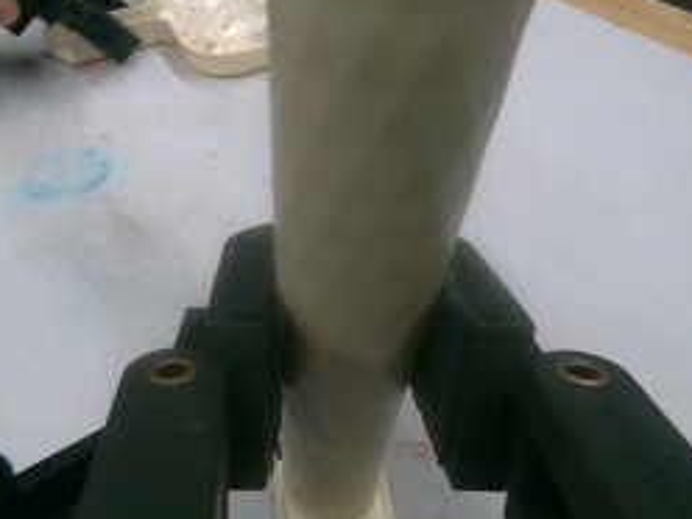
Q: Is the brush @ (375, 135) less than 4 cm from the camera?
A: no
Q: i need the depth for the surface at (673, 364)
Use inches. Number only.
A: 10.5
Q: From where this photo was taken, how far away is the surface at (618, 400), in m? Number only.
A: 0.068
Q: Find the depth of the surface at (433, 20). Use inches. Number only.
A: 2.1
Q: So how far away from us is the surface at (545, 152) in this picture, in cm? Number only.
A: 36.1
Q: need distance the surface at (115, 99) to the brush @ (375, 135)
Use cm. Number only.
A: 37.6
